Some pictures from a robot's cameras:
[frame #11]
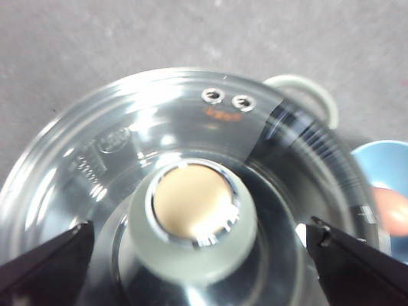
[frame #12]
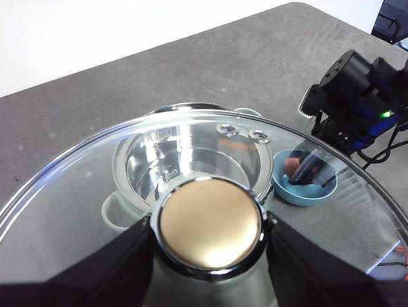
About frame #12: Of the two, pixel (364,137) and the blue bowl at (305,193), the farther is the blue bowl at (305,193).
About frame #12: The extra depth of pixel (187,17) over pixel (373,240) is 42.6 centimetres.
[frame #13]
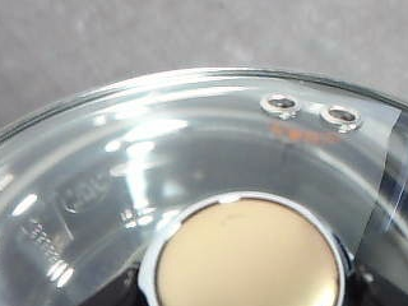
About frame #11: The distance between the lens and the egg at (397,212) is 32.7 centimetres.
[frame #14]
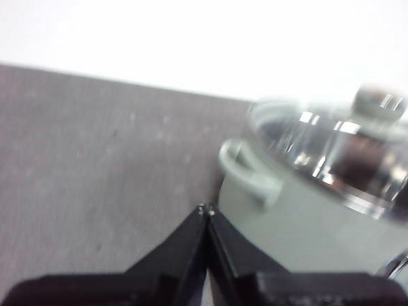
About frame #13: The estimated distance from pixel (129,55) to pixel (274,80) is 28.8 centimetres.
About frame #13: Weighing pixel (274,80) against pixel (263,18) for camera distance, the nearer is pixel (274,80).
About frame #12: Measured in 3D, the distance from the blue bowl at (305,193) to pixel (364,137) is 13.7 centimetres.
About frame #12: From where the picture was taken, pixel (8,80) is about 75.3 centimetres away.
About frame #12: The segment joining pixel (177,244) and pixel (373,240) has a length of 51.3 centimetres.
